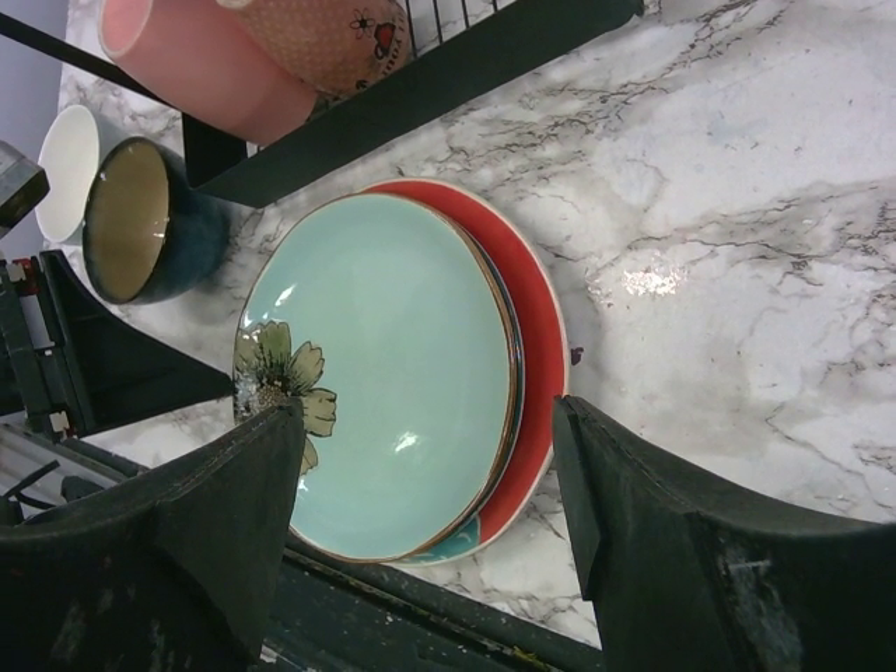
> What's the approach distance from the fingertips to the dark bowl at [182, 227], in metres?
Roughly 0.223 metres ahead of the tips.
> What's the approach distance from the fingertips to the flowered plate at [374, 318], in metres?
Roughly 0.130 metres ahead of the tips.
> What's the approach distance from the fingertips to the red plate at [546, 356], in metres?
Roughly 0.077 metres ahead of the tips.
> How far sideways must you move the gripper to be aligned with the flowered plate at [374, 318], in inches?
About 1.5 inches left.
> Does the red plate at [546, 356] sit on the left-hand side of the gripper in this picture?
no
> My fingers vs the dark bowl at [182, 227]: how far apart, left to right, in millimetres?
From here, 180 millimetres left.
